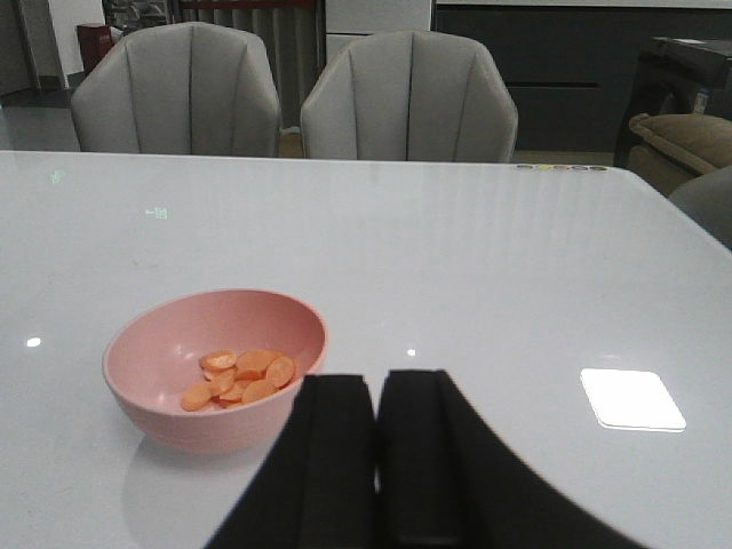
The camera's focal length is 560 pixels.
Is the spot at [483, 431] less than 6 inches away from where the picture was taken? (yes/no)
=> Yes
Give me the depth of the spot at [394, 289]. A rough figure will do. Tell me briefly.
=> The camera is 21 inches from the spot at [394, 289].
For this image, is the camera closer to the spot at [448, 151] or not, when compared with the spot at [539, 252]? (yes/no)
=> No
